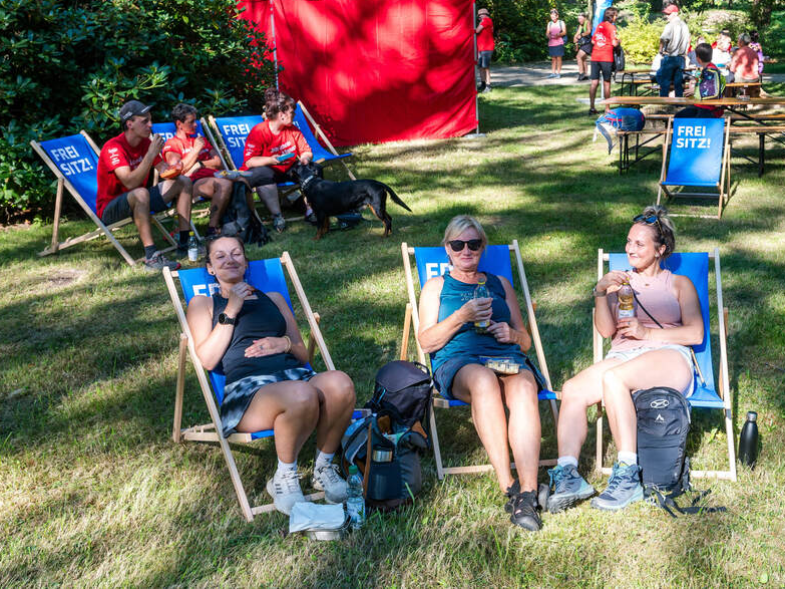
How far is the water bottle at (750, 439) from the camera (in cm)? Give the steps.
Opposite edges: (750, 411), (747, 466)
Real size ≈ 23.7 cm
Size in the image = √((750 - 747)² + (466 - 411)²) = 55 px
Focal length ≈ 790 px
Distance from the camera = focal length × real size / size in the image = 790 × 23.7 / 55 = 340.4 cm
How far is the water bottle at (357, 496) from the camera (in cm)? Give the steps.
Opposite edges: (354, 465), (356, 529)
Real size ≈ 25.6 cm
Size in the image = √((356 - 354)² + (529 - 465)²) = 64 px
Distance from the camera = focal length × real size / size in the image = 790 × 25.6 / 64 = 316.0 cm
